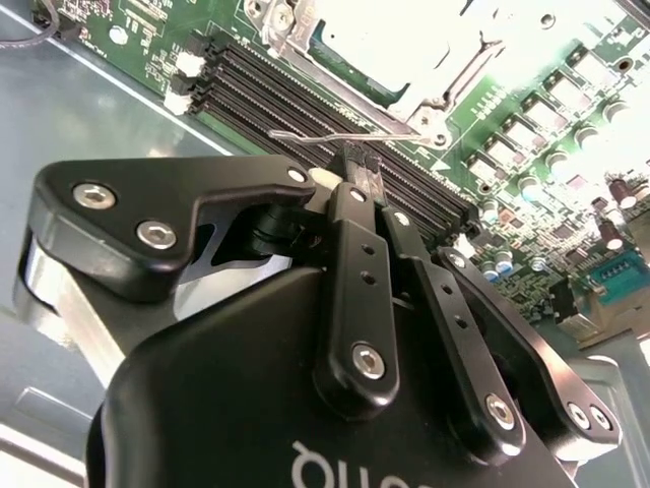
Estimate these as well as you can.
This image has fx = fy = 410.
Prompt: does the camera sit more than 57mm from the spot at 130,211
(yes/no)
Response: Yes

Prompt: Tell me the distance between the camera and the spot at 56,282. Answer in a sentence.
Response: The range from the camera to the spot at 56,282 is 73mm.

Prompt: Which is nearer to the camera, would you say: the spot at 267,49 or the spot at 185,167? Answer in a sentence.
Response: In this photo, of the spot at 267,49 and the spot at 185,167, the one closer to the camera is the spot at 185,167.

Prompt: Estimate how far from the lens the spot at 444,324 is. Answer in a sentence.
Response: The depth of the spot at 444,324 is 89mm.

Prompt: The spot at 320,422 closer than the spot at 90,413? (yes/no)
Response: Yes

